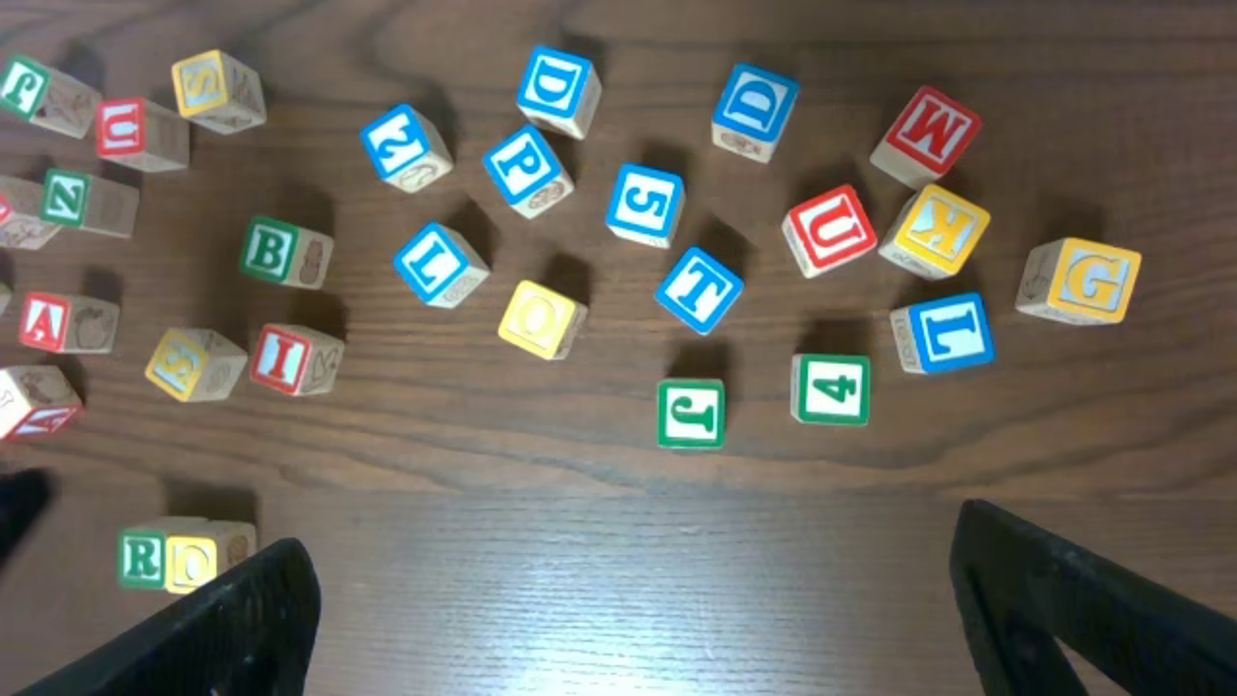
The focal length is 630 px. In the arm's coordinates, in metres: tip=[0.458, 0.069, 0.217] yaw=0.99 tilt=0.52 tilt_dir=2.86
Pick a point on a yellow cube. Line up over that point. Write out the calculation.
Yellow cube: at (942, 221)
Spot straight below the gripper: (683, 450)
Error right in the picture ≈ 0.111 m
Error up in the picture ≈ 0.102 m
Picture right, in the arm's axes = (cos(yaw), sin(yaw)) = (cos(0.99), sin(0.99)) = (0.549, 0.836)
Picture up, in the arm's axes = (-sin(yaw), cos(yaw)) = (-0.836, 0.549)
Move = error right × picture right + error up × picture up = 0.111 × (0.549, 0.836) + 0.102 × (-0.836, 0.549) = (-0.024, 0.149) m
Goal = tip + move = (0.458, 0.069) + (-0.024, 0.149) = (0.434, 0.218) m
Distance to move = √((-0.024)² + 0.149²) = 0.151 m
Lined up before moving (within 0.02 m)? 0.151 ≥ 0.02, so no
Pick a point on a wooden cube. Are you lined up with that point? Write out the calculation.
Wooden cube: at (221, 103)
Spot straight below the gripper: (683, 450)
Error right in the picture ≈ -0.240 m
Error up in the picture ≈ 0.175 m
Picture right, in the arm's axes = (cos(yaw), sin(yaw)) = (cos(0.99), sin(0.99)) = (0.549, 0.836)
Picture up, in the arm's axes = (-sin(yaw), cos(yaw)) = (-0.836, 0.549)
Move = error right × picture right + error up × picture up = -0.240 × (0.549, 0.836) + 0.175 × (-0.836, 0.549) = (-0.278, -0.105) m
Goal = tip + move = (0.458, 0.069) + (-0.278, -0.105) = (0.180, -0.036) m
Distance to move = √((-0.278)² + (-0.105)²) = 0.297 m
Lined up (within 0.02 m)? 0.297 ≥ 0.02, so no
